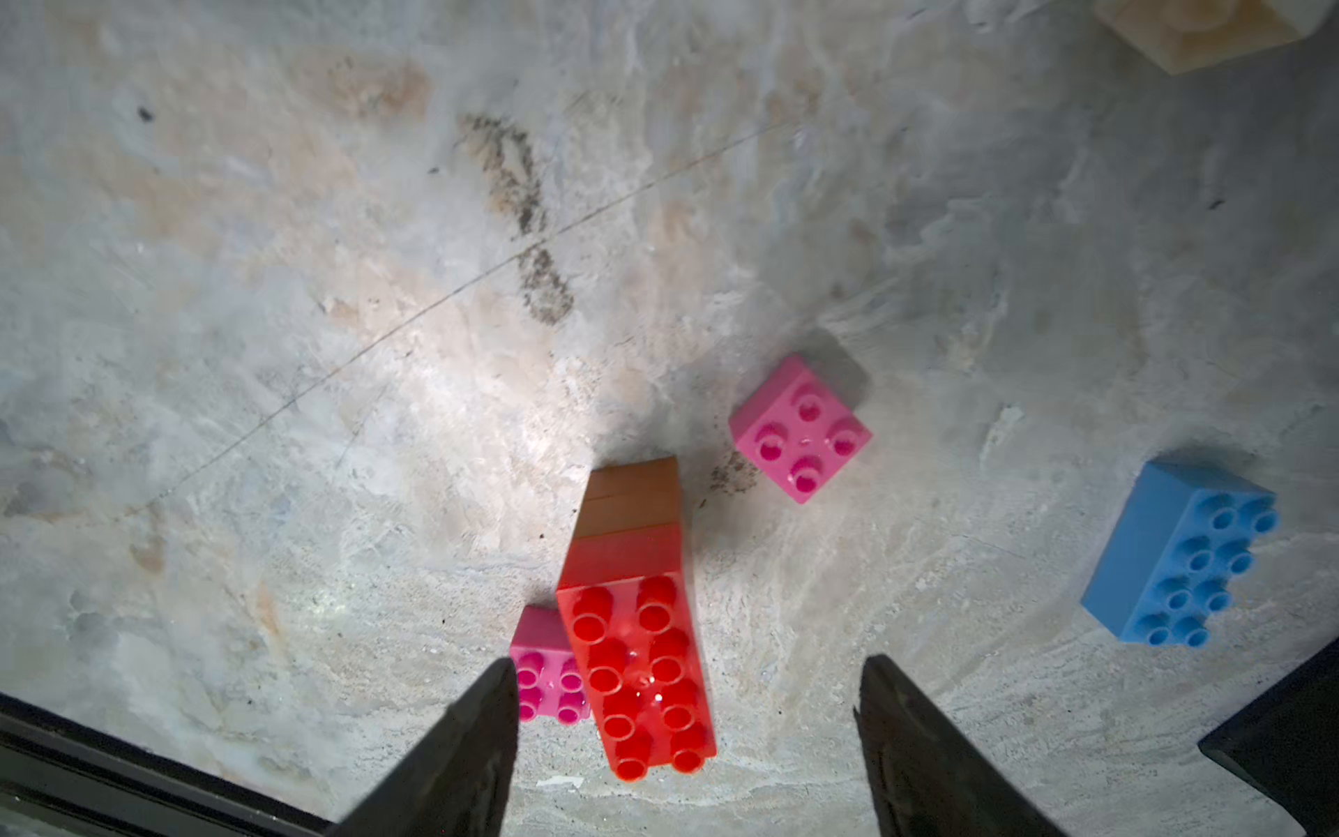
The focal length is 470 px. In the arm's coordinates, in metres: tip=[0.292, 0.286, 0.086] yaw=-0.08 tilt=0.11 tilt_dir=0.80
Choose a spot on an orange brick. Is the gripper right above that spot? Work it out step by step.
Orange brick: at (629, 496)
Spot straight below the gripper: (679, 600)
Offset right in the picture ≈ -0.013 m
Offset up in the picture ≈ 0.005 m
Picture right, in the arm's axes = (cos(yaw), sin(yaw)) = (cos(-0.08), sin(-0.08)) = (0.997, -0.080)
Picture up, in the arm's axes = (-sin(yaw), cos(yaw)) = (0.080, 0.997)
Move = offset right · picture right + offset up · picture up = -0.013 · (0.997, -0.080) + 0.005 · (0.080, 0.997) = (-0.013, 0.006) m
Goal = tip + move = (0.292, 0.286) + (-0.013, 0.006) = (0.279, 0.292) m
Length of the move = √((-0.013)² + 0.006²) = 0.014 m
Lined up (within 0.02 m)? 0.014 < 0.02, so yes
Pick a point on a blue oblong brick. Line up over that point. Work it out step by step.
Blue oblong brick: at (1182, 554)
Spot straight below the gripper: (679, 600)
Offset right in the picture ≈ 0.179 m
Offset up in the picture ≈ -0.021 m (as if seen from straight overhead; perspective puts the point's pixel above the landing spot)
Picture right, in the arm's axes = (cos(yaw), sin(yaw)) = (cos(-0.08), sin(-0.08)) = (0.997, -0.080)
Picture up, in the arm's axes = (-sin(yaw), cos(yaw)) = (0.080, 0.997)
Move = offset right · picture right + offset up · picture up = 0.179 · (0.997, -0.080) + (-0.021) · (0.080, 0.997) = (0.177, -0.035) m
Goal = tip + move = (0.292, 0.286) + (0.177, -0.035) = (0.469, 0.251) m
Length of the move = √(0.177² + (-0.035)²) = 0.180 m
Already lined up (within 0.02 m)? 0.180 ≥ 0.02, so no
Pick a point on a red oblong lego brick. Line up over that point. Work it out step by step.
Red oblong lego brick: at (637, 653)
Spot straight below the gripper: (679, 600)
Offset right in the picture ≈ -0.011 m
Offset up in the picture ≈ -0.017 m
Picture right, in the arm's axes = (cos(yaw), sin(yaw)) = (cos(-0.08), sin(-0.08)) = (0.997, -0.080)
Picture up, in the arm's axes = (-sin(yaw), cos(yaw)) = (0.080, 0.997)
Move = offset right · picture right + offset up · picture up = -0.011 · (0.997, -0.080) + (-0.017) · (0.080, 0.997) = (-0.012, -0.016) m
Goal = tip + move = (0.292, 0.286) + (-0.012, -0.016) = (0.280, 0.270) m
Length of the move = √((-0.012)² + (-0.016)²) = 0.02000 m
Already lined up (within 0.02 m)? 0.02000 ≥ 0.02, so no
